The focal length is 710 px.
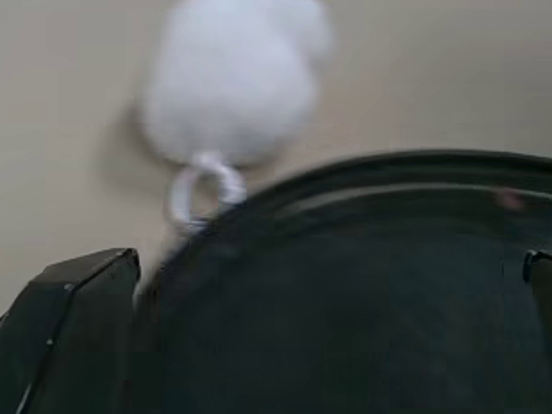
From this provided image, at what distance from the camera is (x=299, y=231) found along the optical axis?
0.18 meters

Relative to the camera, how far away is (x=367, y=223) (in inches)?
7.32

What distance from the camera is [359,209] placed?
0.19m

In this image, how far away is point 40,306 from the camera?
7.3 centimetres

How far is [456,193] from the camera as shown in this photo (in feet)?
0.63

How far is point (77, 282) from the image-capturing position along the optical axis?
7.8 cm

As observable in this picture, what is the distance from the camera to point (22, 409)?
62 millimetres

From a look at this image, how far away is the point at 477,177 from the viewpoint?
0.19 metres
